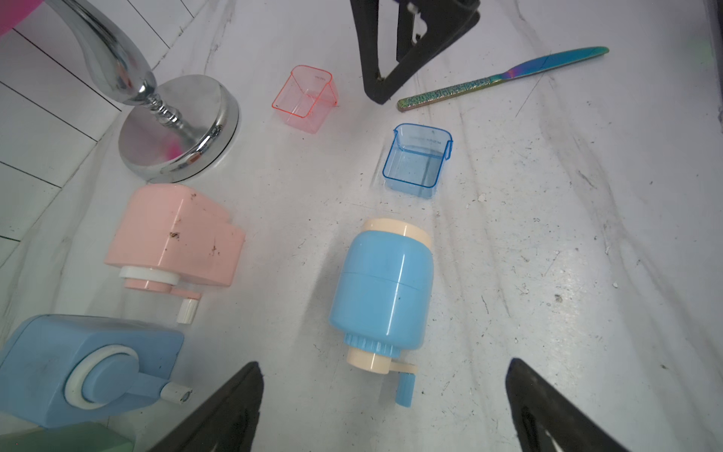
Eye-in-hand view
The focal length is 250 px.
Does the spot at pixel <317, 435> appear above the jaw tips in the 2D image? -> No.
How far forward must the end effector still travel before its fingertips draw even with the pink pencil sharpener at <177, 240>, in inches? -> Still 4in.
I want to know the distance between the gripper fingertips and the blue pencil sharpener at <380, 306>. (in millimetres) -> roughly 35mm
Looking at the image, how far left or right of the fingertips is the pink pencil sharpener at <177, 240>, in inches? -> Estimate: 6in to the left.
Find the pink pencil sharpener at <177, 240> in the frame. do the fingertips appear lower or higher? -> The fingertips are lower in the frame.
